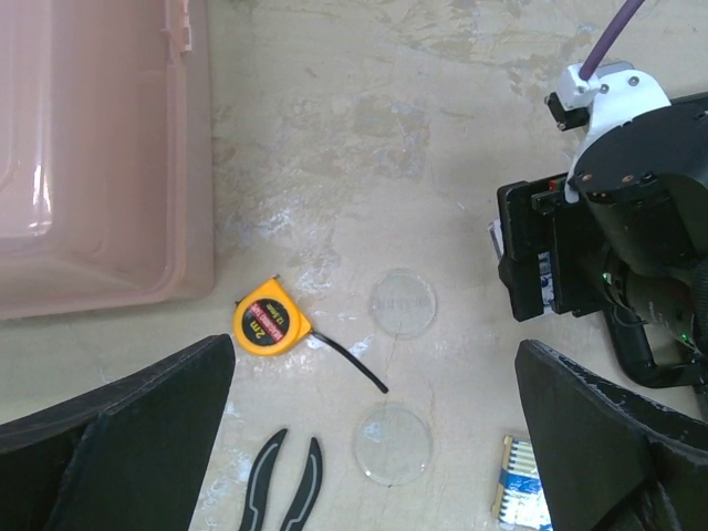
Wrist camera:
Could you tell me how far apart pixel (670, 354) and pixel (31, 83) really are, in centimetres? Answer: about 49.2 cm
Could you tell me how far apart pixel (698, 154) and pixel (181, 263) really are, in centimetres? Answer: about 29.3 cm
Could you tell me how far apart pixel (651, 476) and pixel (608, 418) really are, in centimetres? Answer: about 1.4 cm
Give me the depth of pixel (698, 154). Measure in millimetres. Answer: about 165 mm
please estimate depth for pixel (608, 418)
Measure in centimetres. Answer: about 8.1 cm
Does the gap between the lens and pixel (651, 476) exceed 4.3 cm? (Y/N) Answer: Y
